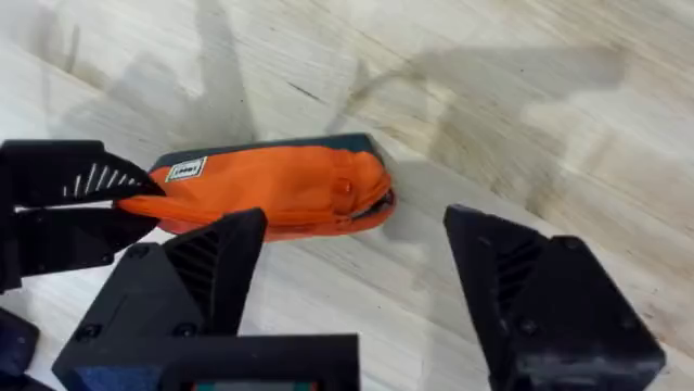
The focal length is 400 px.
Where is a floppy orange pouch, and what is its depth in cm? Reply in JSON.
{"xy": [315, 180], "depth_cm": 28.2}
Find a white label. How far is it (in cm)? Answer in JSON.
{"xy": [184, 169], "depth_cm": 33.2}
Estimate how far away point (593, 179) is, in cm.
33.2
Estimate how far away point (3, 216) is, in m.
0.223
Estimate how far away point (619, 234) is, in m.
0.339
